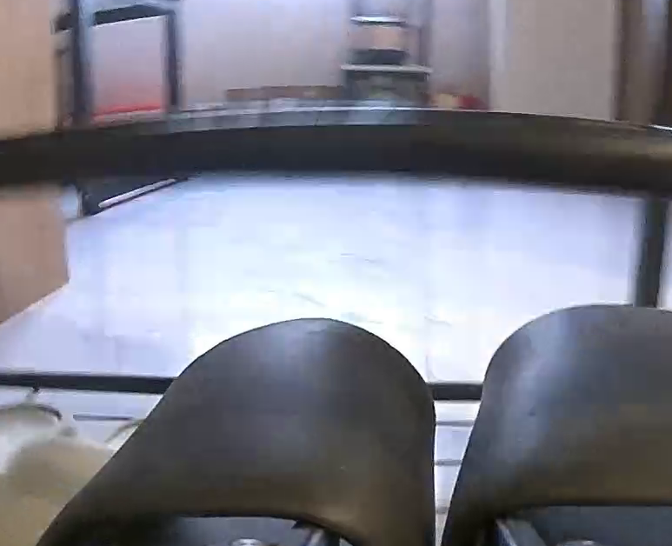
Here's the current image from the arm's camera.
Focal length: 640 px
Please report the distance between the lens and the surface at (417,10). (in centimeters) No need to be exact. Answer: 276 cm.
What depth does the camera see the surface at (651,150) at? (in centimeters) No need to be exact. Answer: 15 cm.
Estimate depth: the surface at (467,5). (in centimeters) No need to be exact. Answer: 272 cm.
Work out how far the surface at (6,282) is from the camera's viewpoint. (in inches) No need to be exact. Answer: 33 in.
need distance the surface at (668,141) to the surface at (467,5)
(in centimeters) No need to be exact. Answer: 286 cm.
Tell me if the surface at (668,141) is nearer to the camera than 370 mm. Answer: Yes.
